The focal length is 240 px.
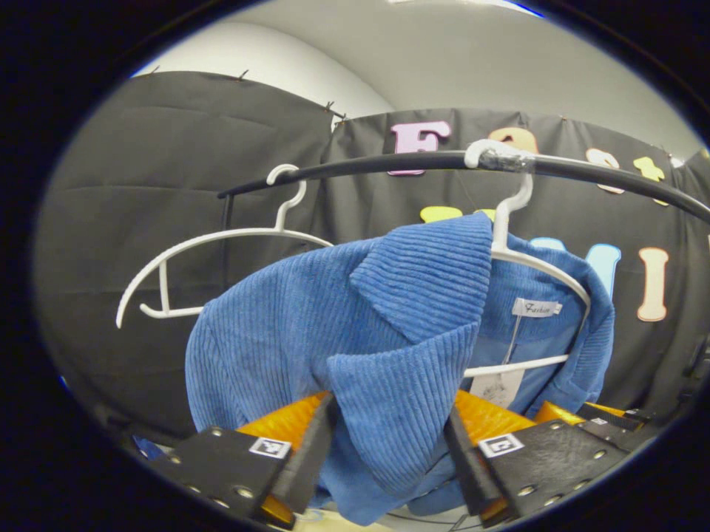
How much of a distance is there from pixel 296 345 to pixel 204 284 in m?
0.881

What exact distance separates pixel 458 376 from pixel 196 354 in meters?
0.154

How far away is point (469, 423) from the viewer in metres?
0.074

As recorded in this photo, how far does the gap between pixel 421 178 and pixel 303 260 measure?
0.979 metres

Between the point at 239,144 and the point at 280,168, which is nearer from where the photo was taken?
the point at 280,168

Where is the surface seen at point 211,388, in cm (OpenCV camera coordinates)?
(-10.2, 9.3, 12.0)

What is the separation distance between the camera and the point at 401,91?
202.3 centimetres

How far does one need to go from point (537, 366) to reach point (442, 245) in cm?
18.0

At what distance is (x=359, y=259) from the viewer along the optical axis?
0.415ft

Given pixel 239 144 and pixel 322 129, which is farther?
pixel 322 129

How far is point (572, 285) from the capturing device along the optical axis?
0.144 m

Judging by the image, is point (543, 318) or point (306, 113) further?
point (306, 113)

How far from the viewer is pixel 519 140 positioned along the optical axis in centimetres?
69.3

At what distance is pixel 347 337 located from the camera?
0.401 feet

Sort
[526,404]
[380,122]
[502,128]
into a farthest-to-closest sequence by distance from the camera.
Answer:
[380,122] > [502,128] > [526,404]

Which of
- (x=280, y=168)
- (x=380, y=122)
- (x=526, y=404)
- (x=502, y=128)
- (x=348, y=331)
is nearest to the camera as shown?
(x=348, y=331)

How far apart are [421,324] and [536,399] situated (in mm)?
226

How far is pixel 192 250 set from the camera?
0.758 metres

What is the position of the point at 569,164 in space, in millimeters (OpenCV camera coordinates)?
(157, -91, 106)

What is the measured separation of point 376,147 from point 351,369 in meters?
1.256

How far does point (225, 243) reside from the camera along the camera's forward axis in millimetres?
450

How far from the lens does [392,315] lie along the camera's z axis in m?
0.101

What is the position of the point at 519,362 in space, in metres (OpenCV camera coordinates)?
(0.149, 0.102, 0.162)
